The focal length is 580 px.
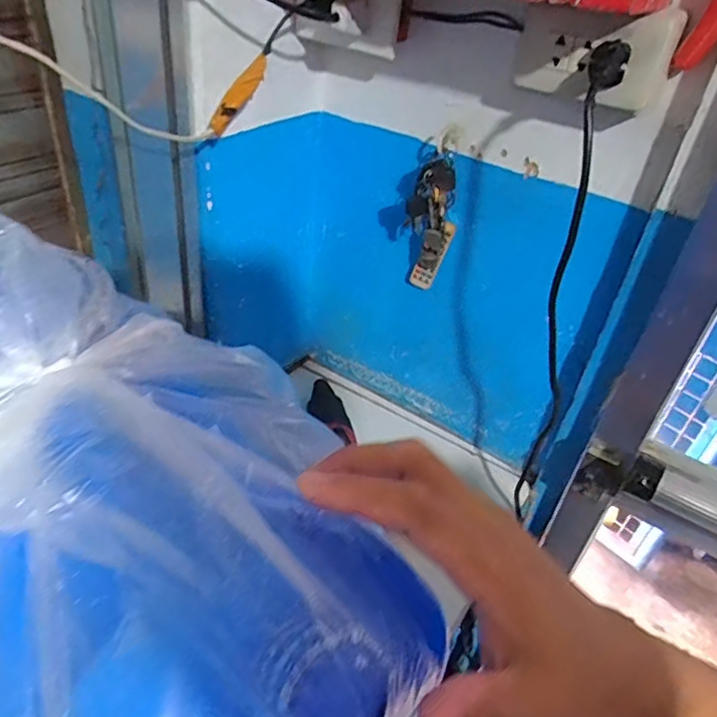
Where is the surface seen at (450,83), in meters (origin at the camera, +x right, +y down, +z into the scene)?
(0.099, -0.295, 0.621)

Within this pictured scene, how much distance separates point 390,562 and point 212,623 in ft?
0.253

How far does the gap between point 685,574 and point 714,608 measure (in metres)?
0.131

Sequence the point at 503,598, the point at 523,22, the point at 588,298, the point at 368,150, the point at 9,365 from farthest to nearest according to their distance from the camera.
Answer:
1. the point at 368,150
2. the point at 588,298
3. the point at 523,22
4. the point at 9,365
5. the point at 503,598

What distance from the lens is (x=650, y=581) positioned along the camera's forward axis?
189.4cm

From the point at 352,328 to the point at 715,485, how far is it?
1.660 ft

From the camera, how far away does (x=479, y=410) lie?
81.6 cm

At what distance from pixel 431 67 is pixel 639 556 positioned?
1753 millimetres

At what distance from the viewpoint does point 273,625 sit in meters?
0.170

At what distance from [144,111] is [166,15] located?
0.294 feet

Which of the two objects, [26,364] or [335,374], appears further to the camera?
[335,374]

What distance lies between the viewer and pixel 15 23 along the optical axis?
26.59 inches

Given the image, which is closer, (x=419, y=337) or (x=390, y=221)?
(x=390, y=221)

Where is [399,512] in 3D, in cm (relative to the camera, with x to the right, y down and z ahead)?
(1.4, 5.3, 19.9)

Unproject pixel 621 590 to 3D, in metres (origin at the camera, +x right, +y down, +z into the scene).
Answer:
(0.831, 0.736, 1.832)

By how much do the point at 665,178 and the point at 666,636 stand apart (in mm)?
1667

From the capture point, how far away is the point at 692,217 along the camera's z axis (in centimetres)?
51.9

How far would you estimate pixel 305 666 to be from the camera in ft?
0.536

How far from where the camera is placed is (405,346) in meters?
0.852

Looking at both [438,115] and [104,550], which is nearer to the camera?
[104,550]

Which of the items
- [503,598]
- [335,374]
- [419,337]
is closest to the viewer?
[503,598]

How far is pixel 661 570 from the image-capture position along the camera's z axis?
187.6cm

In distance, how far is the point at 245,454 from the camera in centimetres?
23.6
